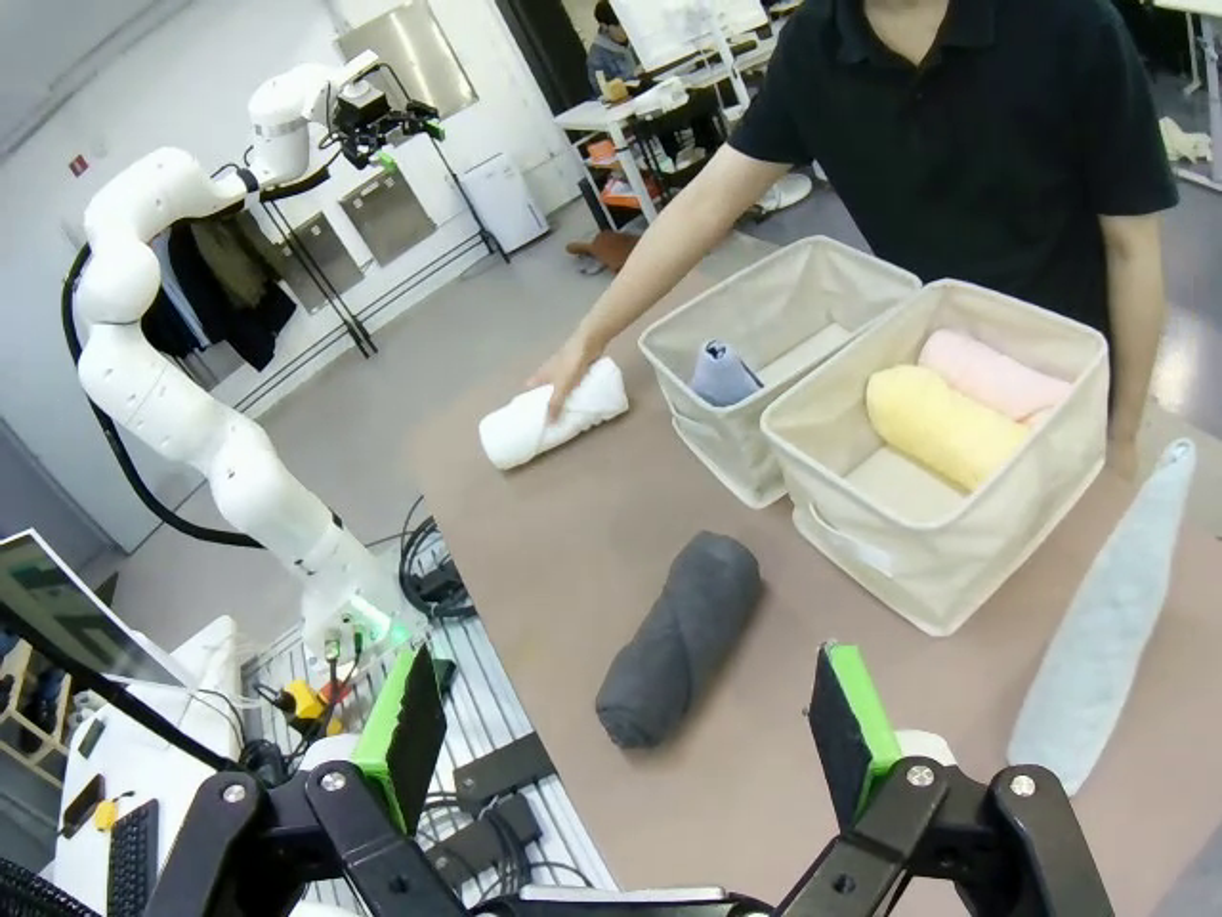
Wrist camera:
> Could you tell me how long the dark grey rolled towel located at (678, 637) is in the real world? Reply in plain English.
The true length of the dark grey rolled towel located at (678, 637), not its pixel size, is 8.3 inches.
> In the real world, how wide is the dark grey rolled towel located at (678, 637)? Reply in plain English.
The true width of the dark grey rolled towel located at (678, 637) is 3.2 inches.
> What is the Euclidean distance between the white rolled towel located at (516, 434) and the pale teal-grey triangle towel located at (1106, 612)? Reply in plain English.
Going straight from the white rolled towel located at (516, 434) to the pale teal-grey triangle towel located at (1106, 612) covers 29.1 inches.
